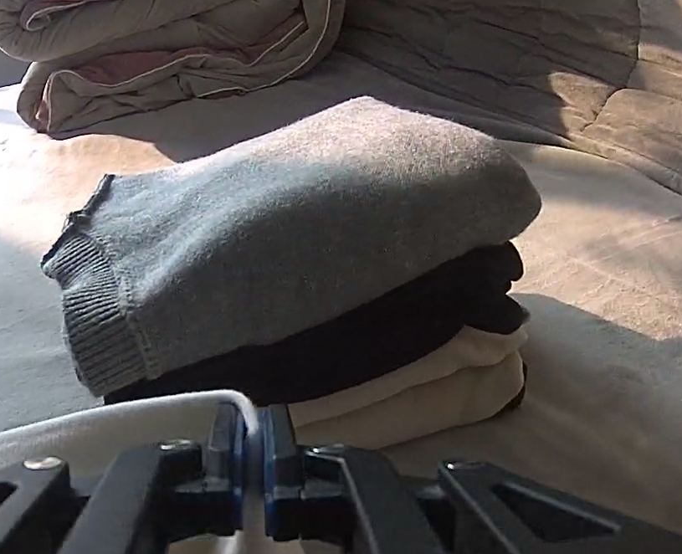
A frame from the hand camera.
1. Tell me how far it is between point (594, 316) and point (53, 310). Measure in cm. Roughly is fine.
approximately 35 cm
2. Let me check the distance from point (566, 262) to point (469, 56). Measure in cm. Roughly is fine.
approximately 40 cm
3. So how far away from us is point (176, 173) in this picture (cm)? Roughly is fine.
approximately 30 cm
4. Out of point (53, 310) and point (32, 127), which one is the farther away?
point (32, 127)
5. Q: distance between point (176, 173) and point (32, 127) (cm)? Roughly is fine.
approximately 67 cm
6. What's the depth to point (469, 56) (cm)? Roughly is fine.
approximately 70 cm
7. How far from the camera would you say point (566, 262) is (cm)? Roughly is fine.
approximately 39 cm
8. Which is closest to the camera between point (594, 316) and point (82, 202)?
point (594, 316)
